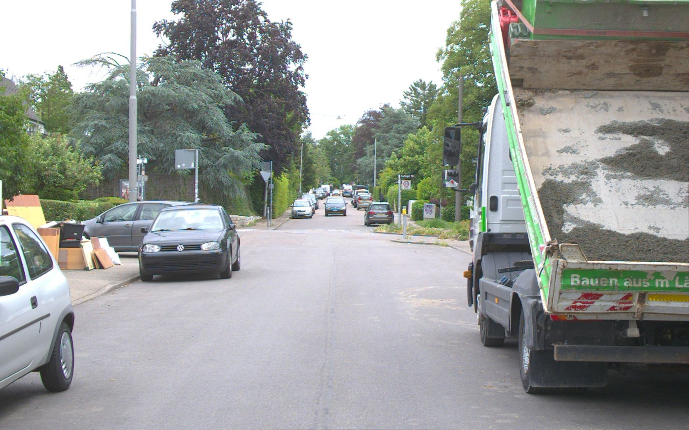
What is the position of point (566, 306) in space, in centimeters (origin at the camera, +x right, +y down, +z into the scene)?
(140, 59, 767)

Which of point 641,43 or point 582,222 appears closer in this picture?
point 582,222

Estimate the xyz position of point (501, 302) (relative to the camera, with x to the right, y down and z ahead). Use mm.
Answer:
(1474, 846, 11372)

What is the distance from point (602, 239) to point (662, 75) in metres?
2.40

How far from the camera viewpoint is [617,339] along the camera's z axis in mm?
8383

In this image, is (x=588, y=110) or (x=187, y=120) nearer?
(x=588, y=110)

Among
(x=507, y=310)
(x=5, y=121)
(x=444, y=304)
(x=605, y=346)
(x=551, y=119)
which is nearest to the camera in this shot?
(x=605, y=346)

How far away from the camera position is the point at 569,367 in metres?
8.21

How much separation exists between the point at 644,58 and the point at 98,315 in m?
9.05

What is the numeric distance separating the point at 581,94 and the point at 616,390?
2.69 m

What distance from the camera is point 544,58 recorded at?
10388 mm

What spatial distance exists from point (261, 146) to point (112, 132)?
30.1 ft

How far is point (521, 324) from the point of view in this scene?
9971mm

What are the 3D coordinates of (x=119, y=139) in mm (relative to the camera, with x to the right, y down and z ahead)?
(-12594, -3974, 69468)

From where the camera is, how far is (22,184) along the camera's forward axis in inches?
928

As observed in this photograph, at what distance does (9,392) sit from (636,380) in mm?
4449

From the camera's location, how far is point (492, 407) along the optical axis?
9040 mm

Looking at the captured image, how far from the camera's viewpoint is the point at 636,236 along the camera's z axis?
8.77 meters

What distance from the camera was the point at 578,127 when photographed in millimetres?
10084

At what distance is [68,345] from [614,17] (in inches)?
203

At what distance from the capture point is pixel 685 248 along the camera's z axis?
862cm

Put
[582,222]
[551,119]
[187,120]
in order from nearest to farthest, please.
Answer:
[582,222], [551,119], [187,120]

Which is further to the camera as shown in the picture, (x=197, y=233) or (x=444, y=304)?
(x=197, y=233)
